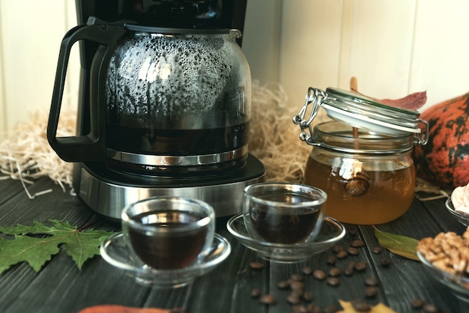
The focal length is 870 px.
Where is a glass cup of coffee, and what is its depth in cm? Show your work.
Pixel: (168, 231)
Edge pixels: (122, 231), (213, 231)
Size in pixels = 213 - 122 = 91 px
Physical size: about 7.6 cm
Distance from the camera = focal length * physical size / size in pixels = 870 * 7.6 / 91 = 72.7 cm
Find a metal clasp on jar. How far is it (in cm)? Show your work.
Pixel: (300, 116)
Edge pixels: (303, 141), (316, 88)
Size in pixels = sqrt((316 - 303)^2 + (141 - 88)^2) = 55 px
Physical size: about 5.4 cm
Distance from the camera = focal length * physical size / size in pixels = 870 * 5.4 / 55 = 85.4 cm
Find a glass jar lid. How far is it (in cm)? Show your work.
Pixel: (360, 115)
Edge pixels: (303, 106), (428, 126)
Size in pixels = sqrt((428 - 303)^2 + (126 - 106)^2) = 127 px
Physical size: about 12.3 cm
Distance from the camera = focal length * physical size / size in pixels = 870 * 12.3 / 127 = 84.3 cm
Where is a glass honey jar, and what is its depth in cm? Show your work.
Pixel: (361, 156)
Edge pixels: (330, 88), (391, 220)
Size in pixels = sqrt((391 - 330)^2 + (220 - 88)^2) = 145 px
Physical size: about 14.4 cm
Distance from the camera = focal length * physical size / size in pixels = 870 * 14.4 / 145 = 86.4 cm
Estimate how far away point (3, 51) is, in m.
1.132
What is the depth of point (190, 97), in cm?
82.5
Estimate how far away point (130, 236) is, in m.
0.731
